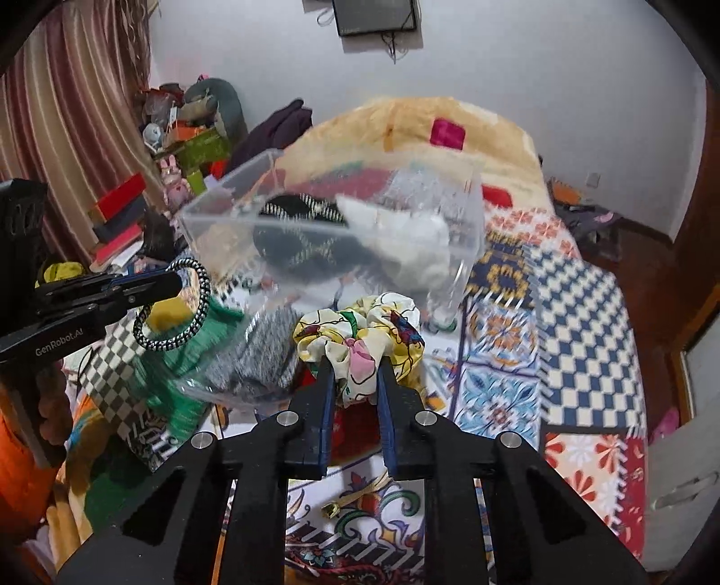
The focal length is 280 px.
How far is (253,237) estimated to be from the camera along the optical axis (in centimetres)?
20.4

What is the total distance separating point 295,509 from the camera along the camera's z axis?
0.406 ft

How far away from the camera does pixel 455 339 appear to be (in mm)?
195

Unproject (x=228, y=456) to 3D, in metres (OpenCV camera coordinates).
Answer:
(-0.033, 0.043, 0.061)

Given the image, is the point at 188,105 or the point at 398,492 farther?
the point at 188,105

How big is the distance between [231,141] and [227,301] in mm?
1746

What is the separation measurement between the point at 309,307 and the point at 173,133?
1.69m

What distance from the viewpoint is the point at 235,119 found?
55.37 inches

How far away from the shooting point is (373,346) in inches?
4.79

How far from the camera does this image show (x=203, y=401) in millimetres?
164

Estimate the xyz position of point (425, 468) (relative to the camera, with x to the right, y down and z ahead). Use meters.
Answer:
(0.020, 0.046, 0.063)

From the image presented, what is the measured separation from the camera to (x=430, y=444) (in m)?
0.07

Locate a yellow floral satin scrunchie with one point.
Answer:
(360, 333)

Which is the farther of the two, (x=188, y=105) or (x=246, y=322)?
(x=188, y=105)

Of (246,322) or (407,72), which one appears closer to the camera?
(246,322)

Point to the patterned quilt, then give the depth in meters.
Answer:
(581, 315), 0.195 meters

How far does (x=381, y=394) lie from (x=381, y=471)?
0.250ft

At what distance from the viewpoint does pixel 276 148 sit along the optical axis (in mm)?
758

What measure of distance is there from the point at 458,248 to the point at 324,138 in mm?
711
